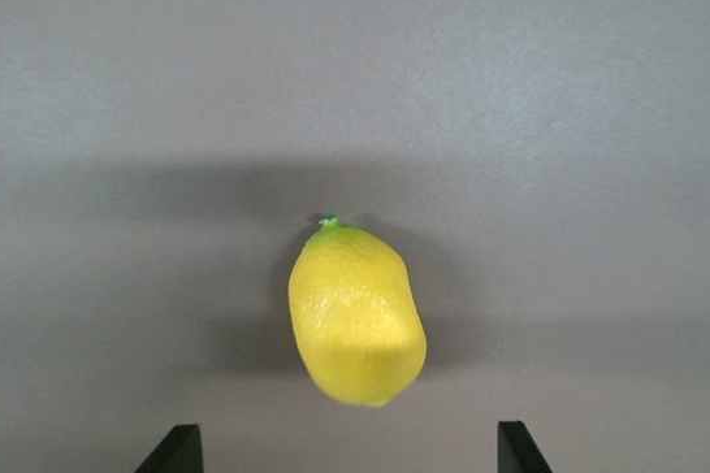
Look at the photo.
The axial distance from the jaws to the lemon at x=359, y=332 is 0.051 m.
